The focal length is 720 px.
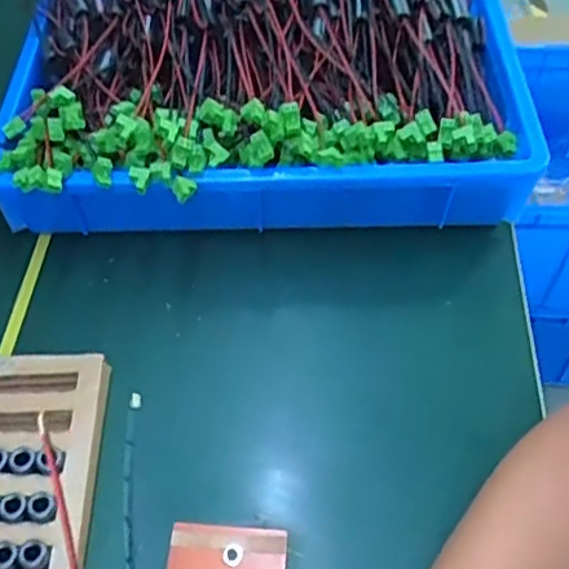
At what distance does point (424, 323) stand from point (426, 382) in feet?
0.168

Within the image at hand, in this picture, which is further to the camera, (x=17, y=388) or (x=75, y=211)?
(x=75, y=211)

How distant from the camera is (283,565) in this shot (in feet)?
1.402

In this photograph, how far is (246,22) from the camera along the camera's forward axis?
578 mm

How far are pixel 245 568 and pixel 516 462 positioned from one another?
17.1 centimetres

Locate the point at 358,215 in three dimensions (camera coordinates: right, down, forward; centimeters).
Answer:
(5.8, -5.4, 58.0)

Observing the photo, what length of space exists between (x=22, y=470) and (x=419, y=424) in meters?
0.268

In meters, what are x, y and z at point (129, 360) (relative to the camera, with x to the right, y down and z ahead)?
(-0.116, 0.057, 0.531)

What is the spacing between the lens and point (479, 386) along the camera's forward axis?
20.64 inches

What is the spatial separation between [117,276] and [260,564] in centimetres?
26.3

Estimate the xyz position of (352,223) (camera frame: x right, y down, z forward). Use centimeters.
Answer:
(5.4, -4.9, 58.9)

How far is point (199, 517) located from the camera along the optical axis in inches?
17.87

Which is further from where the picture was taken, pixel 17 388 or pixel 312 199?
pixel 312 199

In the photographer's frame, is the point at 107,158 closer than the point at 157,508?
No

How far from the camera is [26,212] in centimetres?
56.9

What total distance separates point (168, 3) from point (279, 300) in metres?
0.253

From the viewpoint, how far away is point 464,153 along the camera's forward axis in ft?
1.830

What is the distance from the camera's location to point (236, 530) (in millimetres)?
442

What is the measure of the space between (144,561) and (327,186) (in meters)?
0.293

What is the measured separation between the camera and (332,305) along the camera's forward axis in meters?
0.559

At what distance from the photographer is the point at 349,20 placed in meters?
0.594
